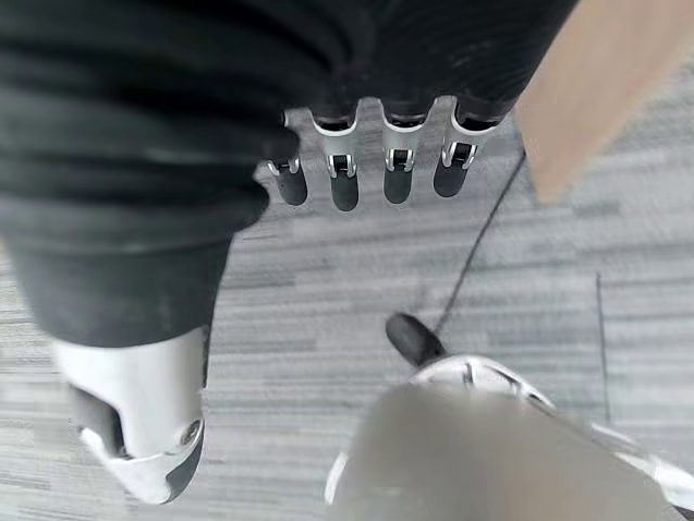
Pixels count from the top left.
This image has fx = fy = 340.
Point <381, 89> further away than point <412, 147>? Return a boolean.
False
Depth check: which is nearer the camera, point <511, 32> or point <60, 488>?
Point <511, 32>.
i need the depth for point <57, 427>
766 mm.
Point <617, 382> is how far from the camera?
561 mm.
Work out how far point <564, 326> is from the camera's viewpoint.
582 mm.
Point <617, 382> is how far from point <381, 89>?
681 mm.
